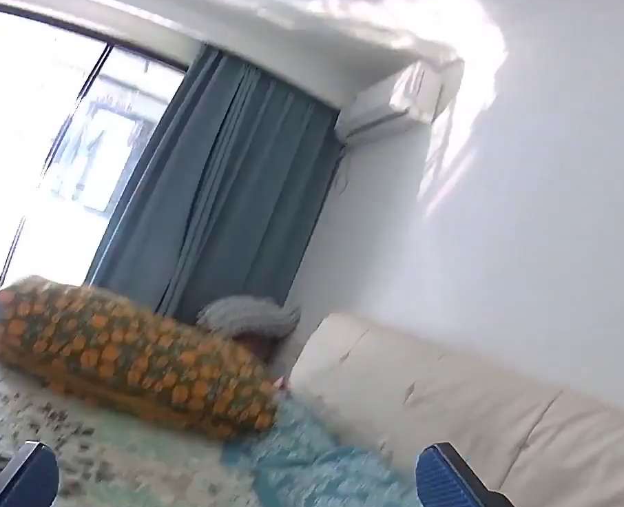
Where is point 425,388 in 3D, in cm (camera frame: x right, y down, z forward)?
(34.8, 38.4, 118.0)

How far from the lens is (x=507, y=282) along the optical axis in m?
1.448

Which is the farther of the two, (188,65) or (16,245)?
(188,65)

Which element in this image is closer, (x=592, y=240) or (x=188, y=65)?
(x=592, y=240)

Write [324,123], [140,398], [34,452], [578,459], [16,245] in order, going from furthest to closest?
[324,123] → [16,245] → [140,398] → [578,459] → [34,452]

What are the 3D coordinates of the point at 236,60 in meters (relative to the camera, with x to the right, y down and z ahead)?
(-0.464, -1.358, 2.718)

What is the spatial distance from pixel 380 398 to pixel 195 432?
1.993ft

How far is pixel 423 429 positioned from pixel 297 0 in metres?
2.591

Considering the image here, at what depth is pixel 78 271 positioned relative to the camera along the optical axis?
2.494 m

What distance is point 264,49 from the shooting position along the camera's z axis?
282.5cm

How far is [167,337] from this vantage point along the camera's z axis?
123.0cm

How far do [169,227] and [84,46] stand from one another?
1.671 m

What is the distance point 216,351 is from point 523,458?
0.983m

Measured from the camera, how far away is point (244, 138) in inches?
108.15

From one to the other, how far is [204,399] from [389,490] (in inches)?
23.84

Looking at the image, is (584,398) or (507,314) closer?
(584,398)

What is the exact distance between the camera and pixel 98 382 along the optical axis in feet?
3.484

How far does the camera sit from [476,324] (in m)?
1.482

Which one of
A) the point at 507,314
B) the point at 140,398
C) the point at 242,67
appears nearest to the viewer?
the point at 140,398

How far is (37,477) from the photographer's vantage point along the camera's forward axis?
81 millimetres

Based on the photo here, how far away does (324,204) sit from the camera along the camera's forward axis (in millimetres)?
3050

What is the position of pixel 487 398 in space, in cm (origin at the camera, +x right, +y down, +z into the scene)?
(47.7, 35.7, 101.0)

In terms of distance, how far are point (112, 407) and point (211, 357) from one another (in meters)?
0.352
